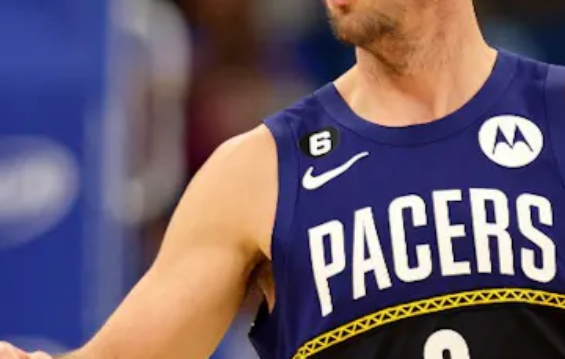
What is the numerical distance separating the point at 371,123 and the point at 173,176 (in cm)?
943

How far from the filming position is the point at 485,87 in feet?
27.2

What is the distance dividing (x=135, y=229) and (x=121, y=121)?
3.12m

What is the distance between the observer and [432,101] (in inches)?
326

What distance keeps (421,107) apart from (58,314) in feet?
19.5

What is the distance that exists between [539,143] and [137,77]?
25.0ft

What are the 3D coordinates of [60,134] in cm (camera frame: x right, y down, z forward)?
(-76, -16, 1424)

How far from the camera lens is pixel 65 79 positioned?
14.2 metres

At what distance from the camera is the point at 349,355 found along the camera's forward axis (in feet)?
25.7

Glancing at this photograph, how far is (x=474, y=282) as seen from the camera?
7792mm

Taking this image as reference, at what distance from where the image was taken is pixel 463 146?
809 cm

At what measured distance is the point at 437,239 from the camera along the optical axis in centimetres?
786

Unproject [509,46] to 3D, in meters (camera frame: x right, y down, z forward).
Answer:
(1.21, -0.71, 22.13)

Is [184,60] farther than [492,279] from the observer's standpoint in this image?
Yes

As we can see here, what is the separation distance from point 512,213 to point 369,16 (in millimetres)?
528

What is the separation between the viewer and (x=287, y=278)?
8.01 metres

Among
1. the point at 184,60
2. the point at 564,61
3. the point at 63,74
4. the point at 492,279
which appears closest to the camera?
the point at 492,279

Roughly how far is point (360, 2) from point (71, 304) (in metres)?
6.11

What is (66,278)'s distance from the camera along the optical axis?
14.1 meters

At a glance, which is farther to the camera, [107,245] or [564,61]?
[564,61]

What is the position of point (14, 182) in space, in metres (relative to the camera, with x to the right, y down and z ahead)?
(-0.92, 0.01, 14.20)

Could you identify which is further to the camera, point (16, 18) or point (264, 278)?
point (16, 18)

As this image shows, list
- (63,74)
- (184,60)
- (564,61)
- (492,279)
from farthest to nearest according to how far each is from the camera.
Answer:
(564,61)
(184,60)
(63,74)
(492,279)
